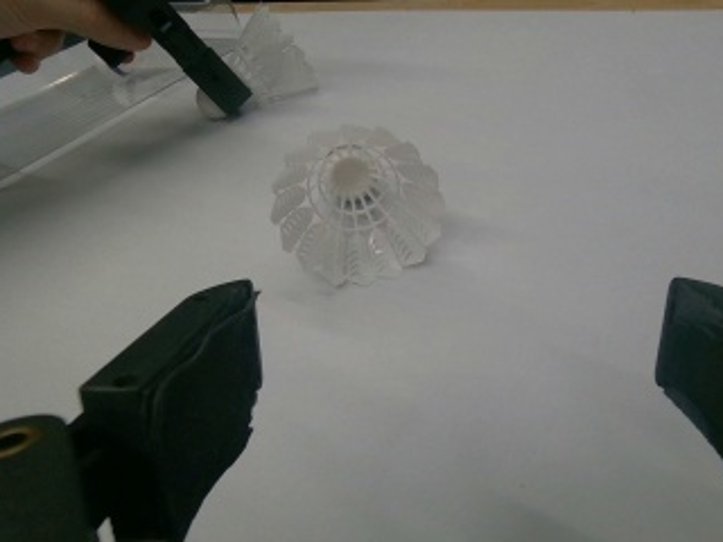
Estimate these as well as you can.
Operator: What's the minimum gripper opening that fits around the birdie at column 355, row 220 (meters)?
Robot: Just about 0.065 meters.
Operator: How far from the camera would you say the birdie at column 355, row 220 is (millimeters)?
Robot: Maybe 193 millimeters.
